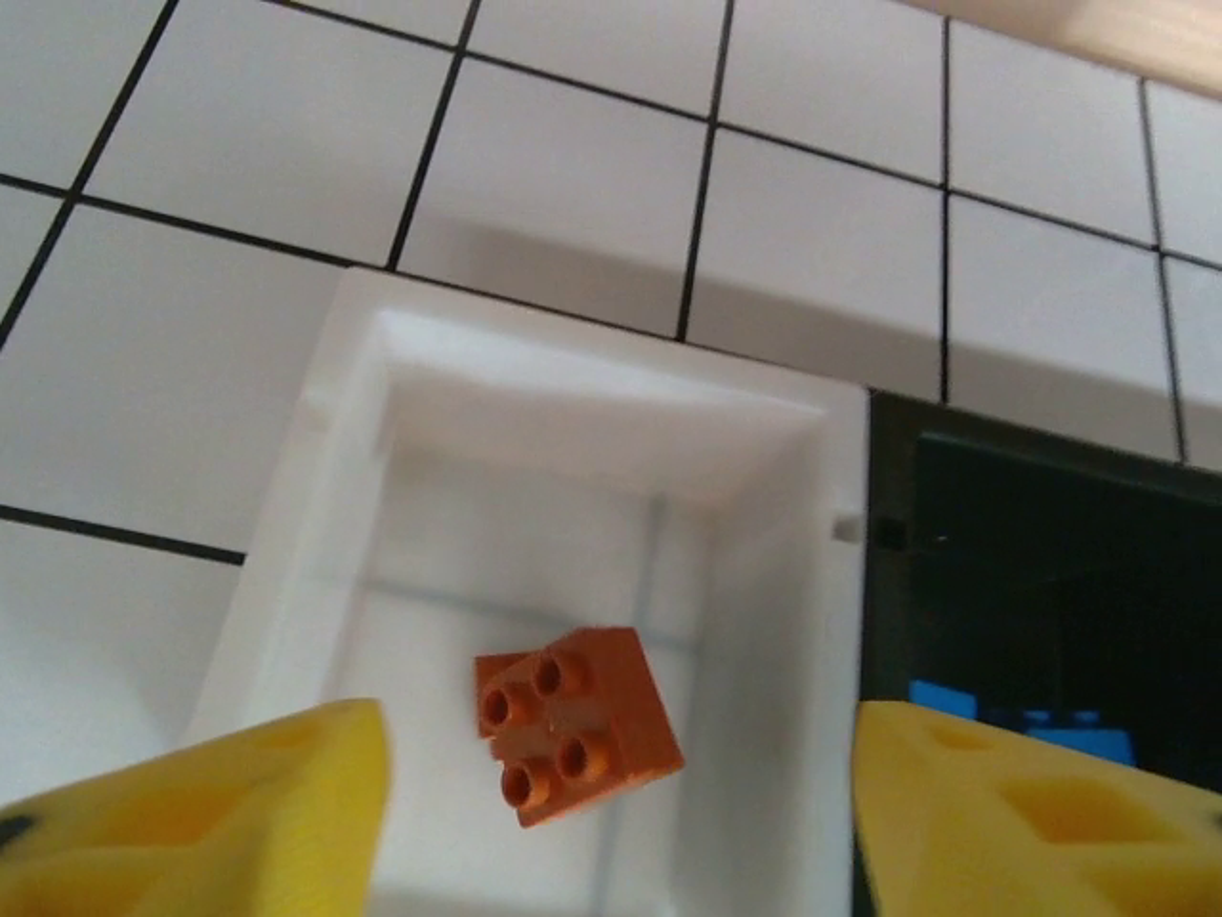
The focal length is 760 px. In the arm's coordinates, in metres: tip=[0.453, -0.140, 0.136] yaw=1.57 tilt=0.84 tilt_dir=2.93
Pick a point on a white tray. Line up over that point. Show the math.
White tray: at (575, 409)
Where the gripper would land: (533, 742)
Gap right in the picture ≈ 0.006 m
Gap up in the picture ≈ 0.076 m
Picture right, in the arm's axes = (cos(yaw), sin(yaw)) = (cos(1.57), sin(1.57)) = (0.001, 1.000)
Picture up, in the arm's axes = (-sin(yaw), cos(yaw)) = (-1.000, 0.001)
Move = gap right · picture right + gap up · picture up = 0.006 · (0.001, 1.000) + 0.076 · (-1.000, 0.001) = (-0.076, 0.006) m
Target = tip + move = (0.453, -0.140) + (-0.076, 0.006) = (0.377, -0.134) m
Length of the move = √((-0.076)² + 0.006²) = 0.076 m
Lined up before moving (within 0.02 m)? 0.076 ≥ 0.02, so no
